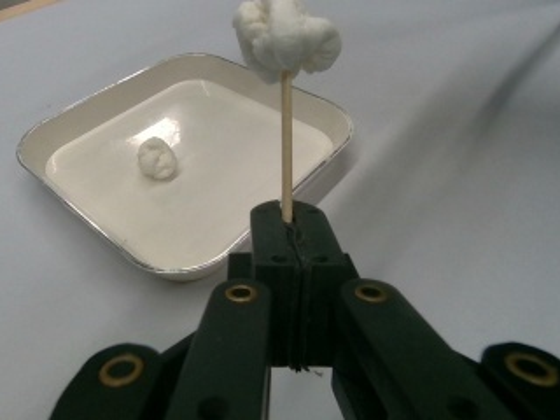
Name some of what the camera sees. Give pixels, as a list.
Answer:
- thin stick (286, 144)

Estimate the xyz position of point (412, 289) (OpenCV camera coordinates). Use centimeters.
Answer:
(5.8, 3.5, 17.3)

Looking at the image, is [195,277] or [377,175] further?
[377,175]

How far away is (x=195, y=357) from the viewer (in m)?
0.055

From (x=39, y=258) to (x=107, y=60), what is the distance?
7.82 inches

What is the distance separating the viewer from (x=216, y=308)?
68mm

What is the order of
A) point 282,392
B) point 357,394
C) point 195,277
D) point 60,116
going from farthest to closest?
point 60,116 > point 195,277 > point 282,392 > point 357,394

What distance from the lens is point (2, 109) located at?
0.827 ft

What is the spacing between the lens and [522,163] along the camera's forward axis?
9.13 inches

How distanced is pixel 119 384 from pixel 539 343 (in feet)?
0.545

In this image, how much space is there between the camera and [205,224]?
0.189 metres

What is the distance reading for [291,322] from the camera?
0.082 meters

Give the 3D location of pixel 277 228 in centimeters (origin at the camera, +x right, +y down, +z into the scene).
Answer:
(-0.1, 0.5, 9.8)

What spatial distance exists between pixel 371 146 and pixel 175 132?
0.123 m

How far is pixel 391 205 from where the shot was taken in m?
0.206

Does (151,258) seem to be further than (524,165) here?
No

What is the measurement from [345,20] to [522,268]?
0.278 m

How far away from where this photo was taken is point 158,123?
243 millimetres
